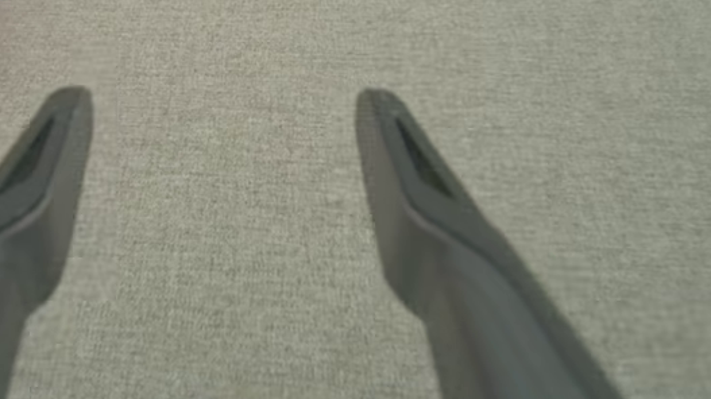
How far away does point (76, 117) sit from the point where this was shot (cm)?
Roughly 9.1 cm.
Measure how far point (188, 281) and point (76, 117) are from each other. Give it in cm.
Roughly 9.6 cm.
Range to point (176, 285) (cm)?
Roughly 18.0 cm.
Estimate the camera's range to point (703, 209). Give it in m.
Roughly 0.212 m.
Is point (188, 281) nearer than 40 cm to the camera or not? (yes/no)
Yes.
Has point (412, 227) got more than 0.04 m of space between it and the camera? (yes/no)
Yes.
